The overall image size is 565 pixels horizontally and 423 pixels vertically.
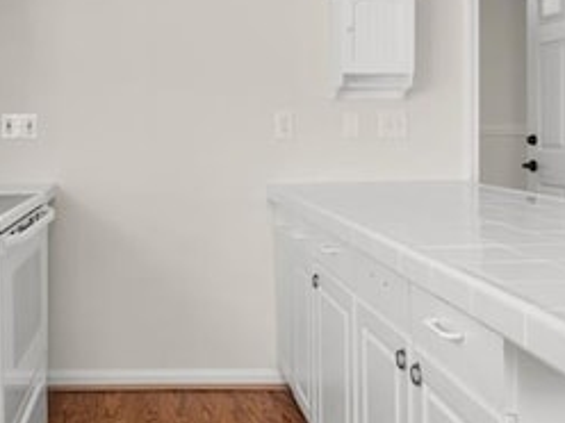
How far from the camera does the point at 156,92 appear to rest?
2766mm

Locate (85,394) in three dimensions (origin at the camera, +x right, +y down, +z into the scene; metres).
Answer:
(-0.82, 0.75, 2.81)

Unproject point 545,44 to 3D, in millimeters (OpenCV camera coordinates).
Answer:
(1347, -900, 3818)

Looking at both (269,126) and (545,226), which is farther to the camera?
(269,126)

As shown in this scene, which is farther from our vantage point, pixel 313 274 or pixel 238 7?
pixel 238 7

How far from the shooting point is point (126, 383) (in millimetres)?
2874

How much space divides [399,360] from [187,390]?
1592 mm

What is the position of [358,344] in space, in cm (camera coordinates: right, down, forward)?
(17, 32, 181)

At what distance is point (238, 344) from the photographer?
296 centimetres

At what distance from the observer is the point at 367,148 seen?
9.73ft

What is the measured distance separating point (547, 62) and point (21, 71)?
8.86 ft

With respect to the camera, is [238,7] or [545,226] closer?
[545,226]

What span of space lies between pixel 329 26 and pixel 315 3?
11 centimetres

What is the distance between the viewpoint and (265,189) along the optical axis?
2897 mm

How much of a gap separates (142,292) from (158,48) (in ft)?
3.36

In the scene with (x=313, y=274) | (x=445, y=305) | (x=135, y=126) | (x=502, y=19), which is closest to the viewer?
(x=445, y=305)

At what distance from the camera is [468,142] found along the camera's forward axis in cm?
303

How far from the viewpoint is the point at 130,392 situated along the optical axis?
9.35 ft

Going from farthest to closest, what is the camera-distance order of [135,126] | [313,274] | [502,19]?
[502,19]
[135,126]
[313,274]

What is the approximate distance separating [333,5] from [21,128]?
54.6 inches

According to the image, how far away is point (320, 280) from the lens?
2.18 metres

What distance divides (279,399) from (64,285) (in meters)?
0.98

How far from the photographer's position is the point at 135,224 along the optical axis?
9.23ft
